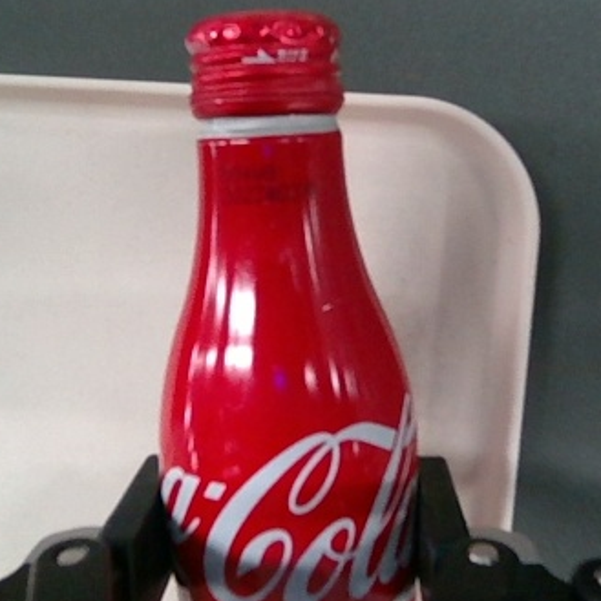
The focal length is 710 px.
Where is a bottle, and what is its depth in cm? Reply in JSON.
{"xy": [289, 430], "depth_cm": 11.3}
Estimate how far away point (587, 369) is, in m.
0.195
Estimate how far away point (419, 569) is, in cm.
12.9
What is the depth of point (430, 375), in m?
0.200
